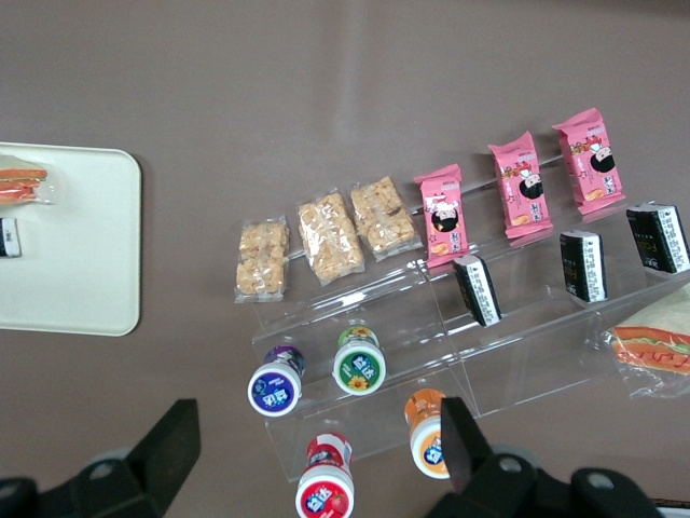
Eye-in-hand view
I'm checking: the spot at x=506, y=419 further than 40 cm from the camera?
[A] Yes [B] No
A
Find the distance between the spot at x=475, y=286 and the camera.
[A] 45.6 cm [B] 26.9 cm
A
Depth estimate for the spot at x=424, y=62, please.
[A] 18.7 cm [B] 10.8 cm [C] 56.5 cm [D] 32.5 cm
C
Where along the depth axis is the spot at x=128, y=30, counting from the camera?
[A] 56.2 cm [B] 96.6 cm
A
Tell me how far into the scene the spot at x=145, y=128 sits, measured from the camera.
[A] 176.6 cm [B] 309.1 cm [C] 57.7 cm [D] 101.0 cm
C
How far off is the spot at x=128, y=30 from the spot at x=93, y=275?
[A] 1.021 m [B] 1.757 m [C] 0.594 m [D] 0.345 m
D
